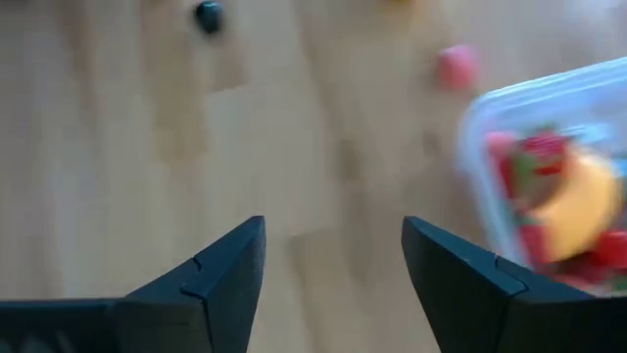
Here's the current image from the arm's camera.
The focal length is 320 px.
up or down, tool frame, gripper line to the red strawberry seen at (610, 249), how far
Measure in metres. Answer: down 0.059
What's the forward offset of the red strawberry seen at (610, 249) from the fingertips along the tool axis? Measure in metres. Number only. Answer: 0.077
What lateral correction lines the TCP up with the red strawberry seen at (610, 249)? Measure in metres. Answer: right 0.180
